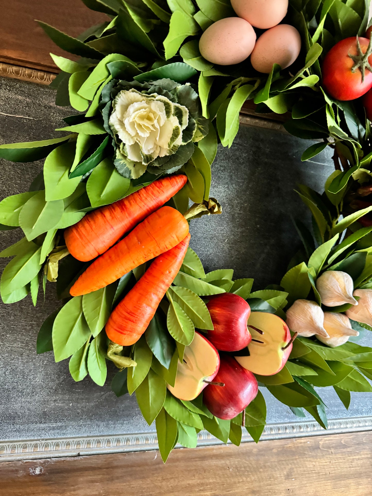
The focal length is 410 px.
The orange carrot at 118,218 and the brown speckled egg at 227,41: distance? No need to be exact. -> 0.19 m
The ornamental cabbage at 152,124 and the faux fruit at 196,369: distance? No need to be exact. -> 0.24 m
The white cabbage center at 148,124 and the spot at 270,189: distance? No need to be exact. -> 0.23 m
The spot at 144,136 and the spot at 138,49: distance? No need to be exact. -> 0.09 m
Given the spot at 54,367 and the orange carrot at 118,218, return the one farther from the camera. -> The spot at 54,367
